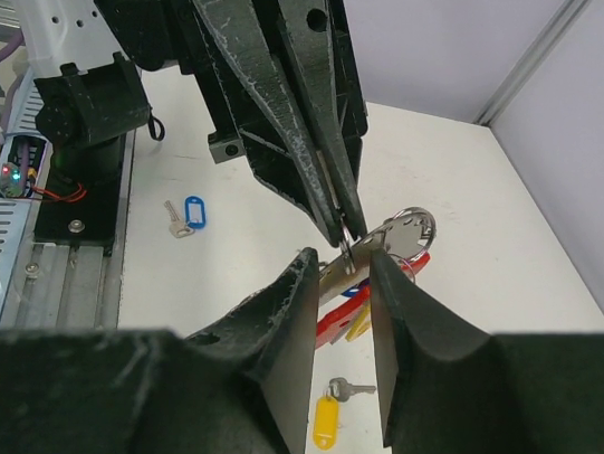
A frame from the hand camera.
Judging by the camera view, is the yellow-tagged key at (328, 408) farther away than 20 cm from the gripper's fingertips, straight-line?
yes
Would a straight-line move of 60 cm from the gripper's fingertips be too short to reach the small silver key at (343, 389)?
no
